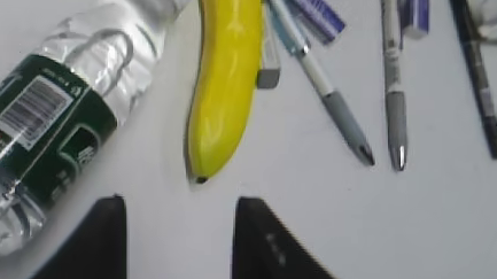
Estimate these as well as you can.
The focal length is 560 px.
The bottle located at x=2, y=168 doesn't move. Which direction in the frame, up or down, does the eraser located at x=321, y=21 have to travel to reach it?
down
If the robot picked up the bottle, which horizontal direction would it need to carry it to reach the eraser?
right
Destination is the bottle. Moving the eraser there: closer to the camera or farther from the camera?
closer
